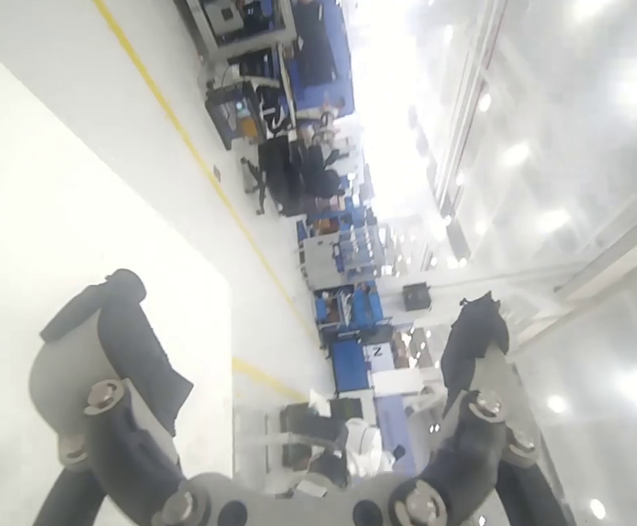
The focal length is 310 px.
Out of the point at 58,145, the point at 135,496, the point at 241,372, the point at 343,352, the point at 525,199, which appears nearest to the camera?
the point at 135,496

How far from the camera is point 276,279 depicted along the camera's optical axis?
4201mm

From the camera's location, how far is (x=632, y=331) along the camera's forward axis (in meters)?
4.114

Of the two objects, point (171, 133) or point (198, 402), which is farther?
point (171, 133)

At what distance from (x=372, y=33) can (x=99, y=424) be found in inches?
245.84

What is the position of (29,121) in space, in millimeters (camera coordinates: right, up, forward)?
(-367, 176, 408)

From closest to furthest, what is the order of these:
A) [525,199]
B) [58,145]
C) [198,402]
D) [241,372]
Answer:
1. [58,145]
2. [198,402]
3. [241,372]
4. [525,199]

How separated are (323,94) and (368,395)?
17.059 ft

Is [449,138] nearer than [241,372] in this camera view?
No

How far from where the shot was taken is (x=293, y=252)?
5.484 metres

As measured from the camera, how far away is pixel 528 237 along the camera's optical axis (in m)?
5.552

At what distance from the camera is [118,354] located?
0.082 metres

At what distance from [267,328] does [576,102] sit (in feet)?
15.330

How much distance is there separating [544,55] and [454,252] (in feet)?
11.362

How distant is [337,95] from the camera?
3.641 metres

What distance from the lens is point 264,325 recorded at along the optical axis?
11.143ft

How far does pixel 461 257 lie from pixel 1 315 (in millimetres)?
7262

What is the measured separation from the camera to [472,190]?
6.397m

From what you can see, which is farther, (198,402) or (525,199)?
(525,199)

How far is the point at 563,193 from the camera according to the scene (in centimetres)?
474.6

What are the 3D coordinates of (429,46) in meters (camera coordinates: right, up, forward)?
(1.748, 3.384, 5.445)

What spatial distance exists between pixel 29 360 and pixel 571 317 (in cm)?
637.4

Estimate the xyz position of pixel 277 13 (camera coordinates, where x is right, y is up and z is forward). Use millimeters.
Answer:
(-366, 2158, 2991)
